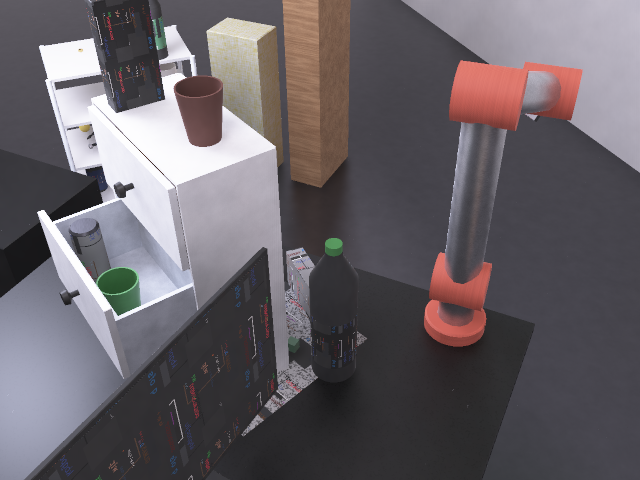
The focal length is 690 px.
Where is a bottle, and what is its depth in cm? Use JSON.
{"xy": [333, 314], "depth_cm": 121.0}
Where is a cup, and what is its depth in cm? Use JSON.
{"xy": [120, 284], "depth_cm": 120.7}
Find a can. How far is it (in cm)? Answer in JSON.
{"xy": [89, 246], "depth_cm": 121.7}
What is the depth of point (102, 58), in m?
1.081
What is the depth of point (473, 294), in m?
1.312
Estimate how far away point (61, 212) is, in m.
2.442
